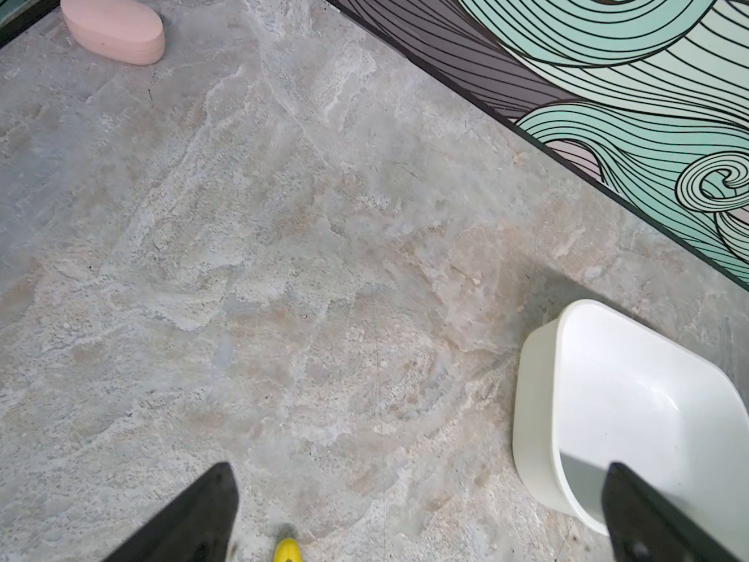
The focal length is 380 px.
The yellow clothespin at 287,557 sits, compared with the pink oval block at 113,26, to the right in the photo.
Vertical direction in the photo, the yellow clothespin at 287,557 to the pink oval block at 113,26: up.
